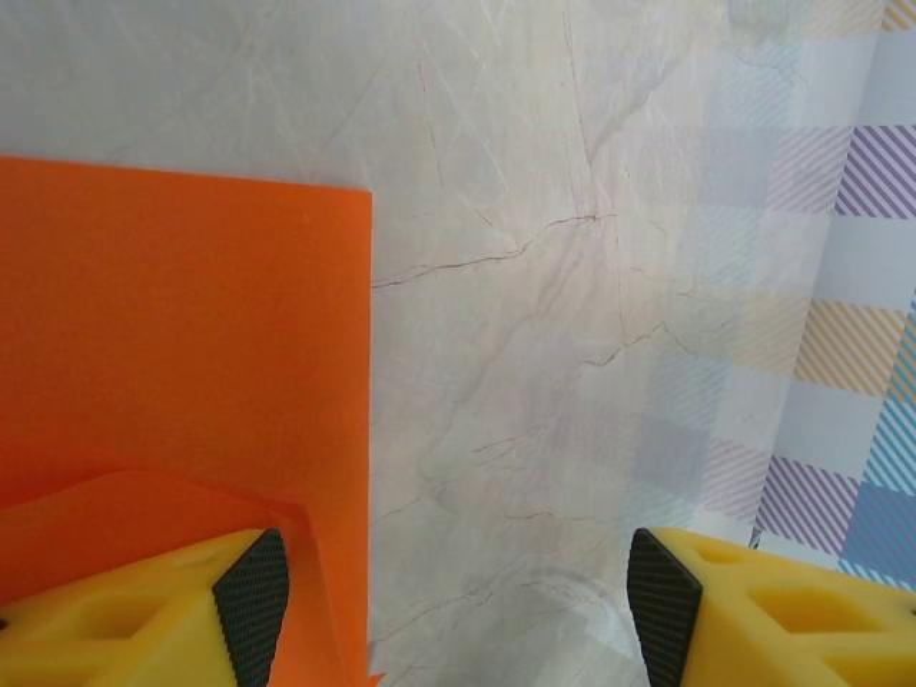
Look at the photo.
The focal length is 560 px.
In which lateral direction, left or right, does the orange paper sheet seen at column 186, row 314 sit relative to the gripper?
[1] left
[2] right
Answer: 1
